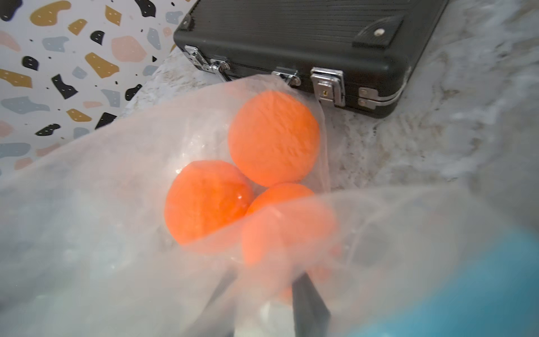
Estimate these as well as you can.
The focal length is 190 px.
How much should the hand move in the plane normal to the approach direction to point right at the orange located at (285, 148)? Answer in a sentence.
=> Aligning the claw with the orange located at (285, 148) in the gripper's frame takes 1.4 centimeters to the right and 3.4 centimeters up.
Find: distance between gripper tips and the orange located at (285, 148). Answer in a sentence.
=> Right now, the orange located at (285, 148) is 8.5 centimeters from the gripper tips.
